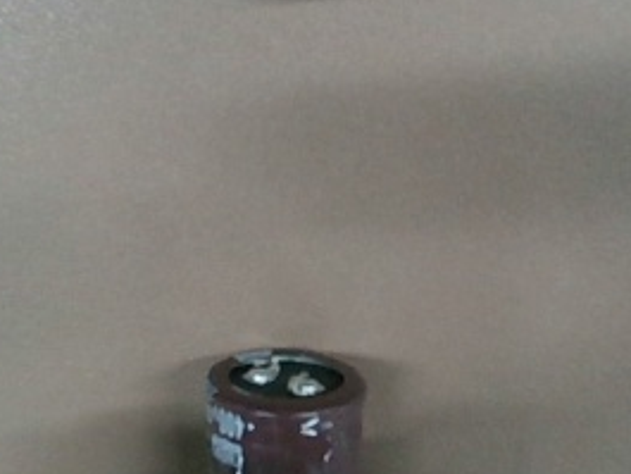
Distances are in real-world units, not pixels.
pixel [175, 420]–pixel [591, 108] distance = 4.0 inches
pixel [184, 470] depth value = 7.5 inches
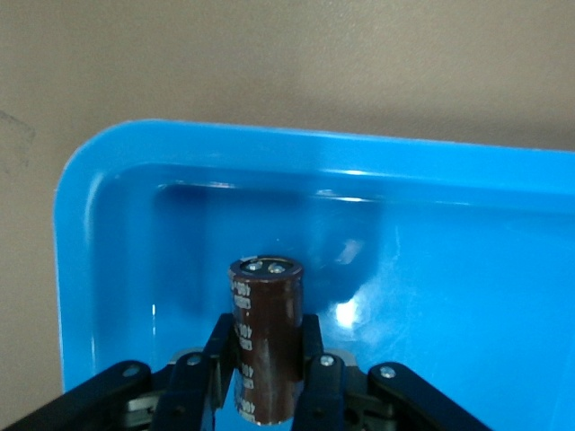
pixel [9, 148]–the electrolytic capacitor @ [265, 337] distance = 5.2 inches
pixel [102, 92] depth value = 5.5 inches
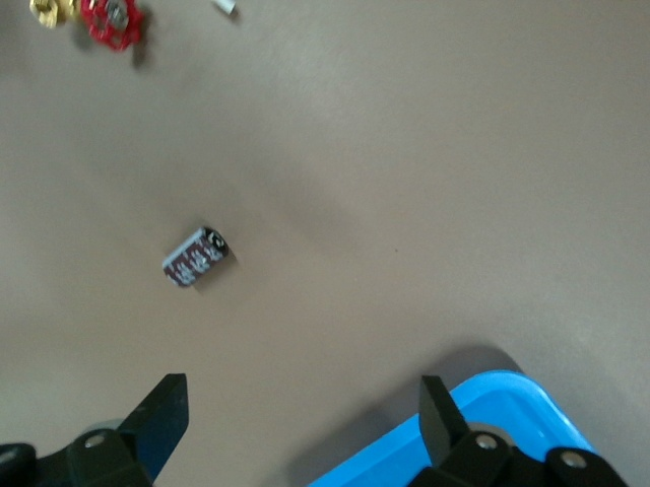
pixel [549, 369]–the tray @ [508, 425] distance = 2.1 inches
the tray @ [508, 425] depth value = 12.0 inches
